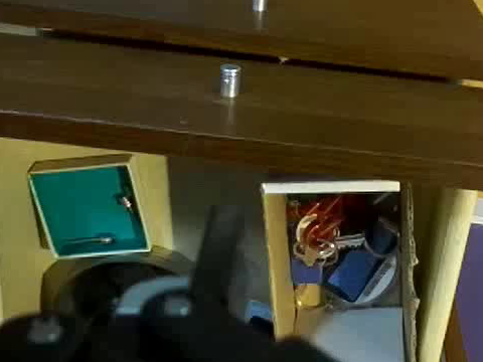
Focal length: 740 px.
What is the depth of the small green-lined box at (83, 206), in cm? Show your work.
Physical size ≈ 7.2 cm
Edges: (37, 211), (139, 202)
Apparent size = √((139 − 37)² + (211 − 202)²) = 102 px
Distance = focal length × physical size ÷ apparent size = 740 × 7.2 ÷ 102 = 52.2 cm
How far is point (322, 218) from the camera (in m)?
0.481
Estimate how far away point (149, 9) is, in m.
0.504
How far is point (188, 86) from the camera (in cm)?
43.2
